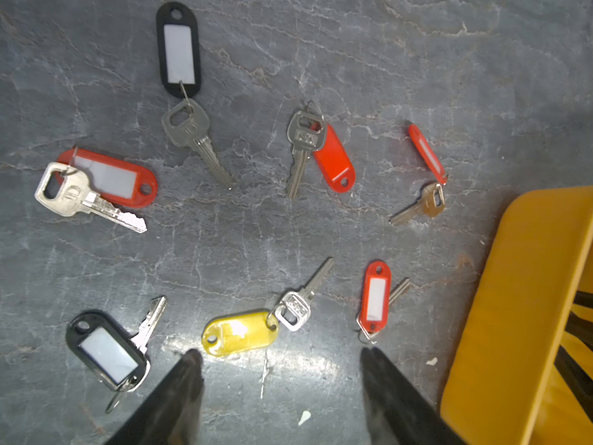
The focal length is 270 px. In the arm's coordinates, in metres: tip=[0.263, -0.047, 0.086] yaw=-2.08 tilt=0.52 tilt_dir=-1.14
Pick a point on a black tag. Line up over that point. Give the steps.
Black tag: pixel (174, 9)
Going straight down, the gripper lands at: (242, 284)
Offset right in the picture ≈ -0.036 m
Offset up in the picture ≈ 0.153 m
Picture right, in the arm's axes = (cos(yaw), sin(yaw)) = (cos(-2.08), sin(-2.08)) = (-0.487, -0.873)
Picture up, in the arm's axes = (-sin(yaw), cos(yaw)) = (0.873, -0.487)
Move = offset right × picture right + offset up × picture up = -0.036 × (-0.487, -0.873) + 0.153 × (0.873, -0.487) = (0.151, -0.043) m
Target = tip + move = (0.263, -0.047) + (0.151, -0.043) = (0.414, -0.090) m
Distance to move = √(0.151² + (-0.043)²) = 0.157 m
Lined up to begin with (within 0.02 m)? 0.157 ≥ 0.02, so no
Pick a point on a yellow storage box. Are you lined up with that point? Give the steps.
Yellow storage box: pixel (577, 238)
Going straight down, the gripper lands at: (242, 284)
Offset right in the picture ≈ 0.204 m
Offset up in the picture ≈ 0.027 m
Picture right, in the arm's axes = (cos(yaw), sin(yaw)) = (cos(-2.08), sin(-2.08)) = (-0.487, -0.873)
Picture up, in the arm's axes = (-sin(yaw), cos(yaw)) = (0.873, -0.487)
Move = offset right × picture right + offset up × picture up = 0.204 × (-0.487, -0.873) + 0.027 × (0.873, -0.487) = (-0.076, -0.191) m
Target = tip + move = (0.263, -0.047) + (-0.076, -0.191) = (0.187, -0.238) m
Distance to move = √((-0.076)² + (-0.191)²) = 0.206 m
Lined up (within 0.02 m)? 0.206 ≥ 0.02, so no
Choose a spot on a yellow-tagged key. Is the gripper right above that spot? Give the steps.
Yellow-tagged key: pixel (242, 332)
Going straight down, the gripper lands at: (242, 284)
Offset right in the picture ≈ 0.000 m
Offset up in the picture ≈ -0.029 m
Picture right, in the arm's axes = (cos(yaw), sin(yaw)) = (cos(-2.08), sin(-2.08)) = (-0.487, -0.873)
Picture up, in the arm's axes = (-sin(yaw), cos(yaw)) = (0.873, -0.487)
Move = offset right × picture right + offset up × picture up = 0.000 × (-0.487, -0.873) + (-0.029) × (0.873, -0.487) = (-0.025, 0.014) m
Target = tip + move = (0.263, -0.047) + (-0.025, 0.014) = (0.238, -0.033) m
Distance to move = √((-0.025)² + 0.014²) = 0.029 m
Lined up (within 0.02 m)? 0.029 ≥ 0.02, so no
